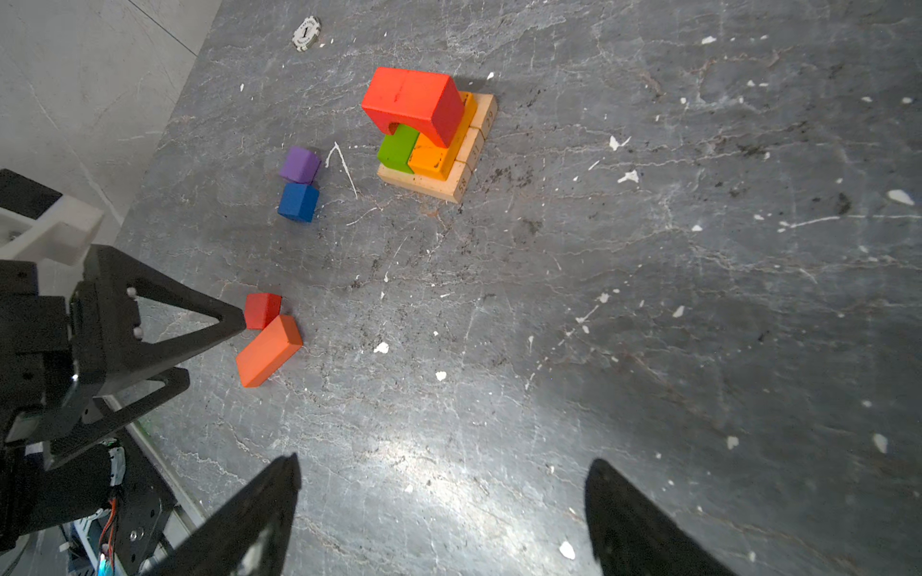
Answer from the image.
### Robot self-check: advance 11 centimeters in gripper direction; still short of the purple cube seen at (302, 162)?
yes

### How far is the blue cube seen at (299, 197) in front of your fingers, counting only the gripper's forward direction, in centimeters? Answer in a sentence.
Ignoring sideways offset, the blue cube seen at (299, 197) is ahead of the fingertips along the tool axis by 23.8 centimeters.

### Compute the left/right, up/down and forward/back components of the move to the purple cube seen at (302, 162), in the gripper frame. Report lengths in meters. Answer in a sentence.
In the end effector's own frame, reaching the purple cube seen at (302, 162) takes a move of 0.125 meters to the left, 0.048 meters up and 0.260 meters forward.

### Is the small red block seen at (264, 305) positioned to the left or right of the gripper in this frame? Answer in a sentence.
To line up with the small red block seen at (264, 305), the gripper must shift left.

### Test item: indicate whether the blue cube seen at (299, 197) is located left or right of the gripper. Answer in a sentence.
To center on the blue cube seen at (299, 197), the arm must translate left.

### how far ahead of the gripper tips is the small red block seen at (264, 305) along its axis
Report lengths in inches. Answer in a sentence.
The approach-axis offset between the TCP and the small red block seen at (264, 305) is 7.4 inches.

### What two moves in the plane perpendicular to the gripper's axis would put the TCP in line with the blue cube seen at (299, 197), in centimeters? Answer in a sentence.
To center the blue cube seen at (299, 197) on the tool axis, the gripper moves 12.5 centimeters to the left and 2.3 centimeters up.

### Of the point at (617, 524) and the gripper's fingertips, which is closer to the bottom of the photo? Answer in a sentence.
The point at (617, 524) is closer to the bottom edge than the gripper's fingertips.

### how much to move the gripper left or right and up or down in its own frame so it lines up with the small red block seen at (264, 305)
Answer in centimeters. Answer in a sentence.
The alignment correction needed for the small red block seen at (264, 305) in the gripper frame is 15.2 centimeters to the left and 5.4 centimeters down.

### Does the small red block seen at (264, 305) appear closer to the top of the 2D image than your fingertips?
Yes.

